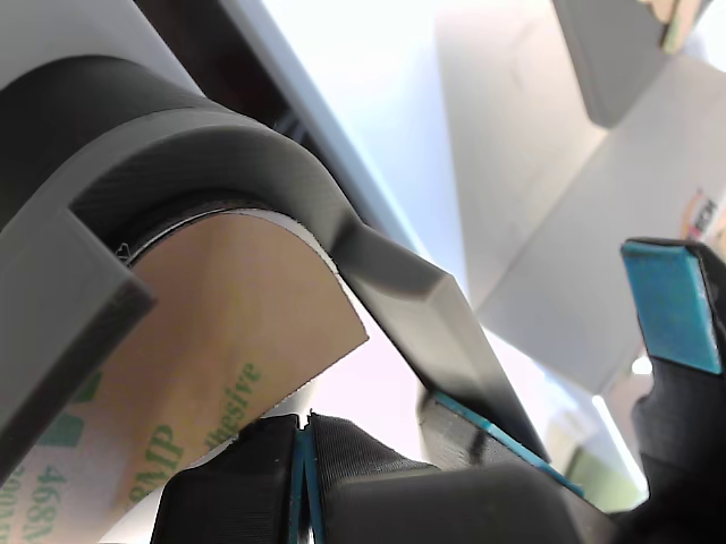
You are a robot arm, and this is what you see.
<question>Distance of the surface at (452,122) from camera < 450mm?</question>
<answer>Yes</answer>
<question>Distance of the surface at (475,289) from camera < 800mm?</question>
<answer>Yes</answer>
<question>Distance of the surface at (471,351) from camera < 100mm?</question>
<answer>No</answer>
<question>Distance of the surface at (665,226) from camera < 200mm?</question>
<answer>No</answer>
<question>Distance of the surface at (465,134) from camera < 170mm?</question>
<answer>No</answer>
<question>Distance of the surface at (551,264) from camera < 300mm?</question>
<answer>No</answer>
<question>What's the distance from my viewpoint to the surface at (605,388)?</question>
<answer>The camera is 316mm from the surface at (605,388).</answer>
